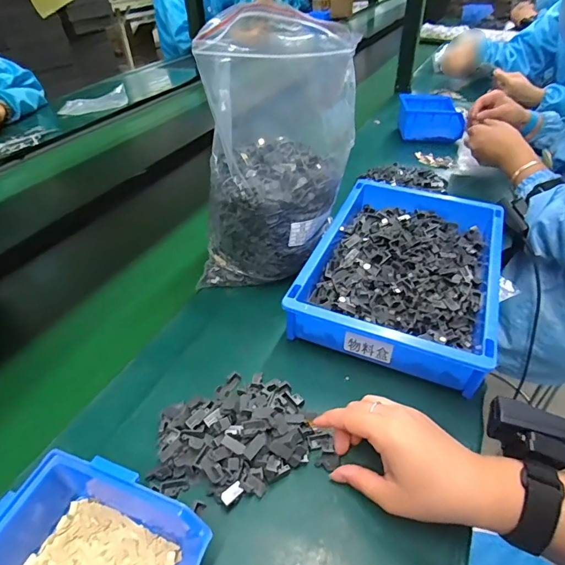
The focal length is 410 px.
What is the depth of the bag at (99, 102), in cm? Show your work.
Endpoints: (58, 114), (126, 92)
True span ≈ 21.0 cm
Apparent span = √((126 - 58)² + (114 - 92)²) = 71 px
Distance from the camera = focal length · true span / apparent span = 410 · 21.0 / 71 = 121.3 cm
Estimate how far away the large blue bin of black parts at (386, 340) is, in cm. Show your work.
Endpoints: (282, 299), (494, 368)
True span ≈ 28.3 cm
Apparent span = √((494 - 282)² + (368 - 299)²) = 223 px
Distance from the camera = focal length · true span / apparent span = 410 · 28.3 / 223 = 52.0 cm
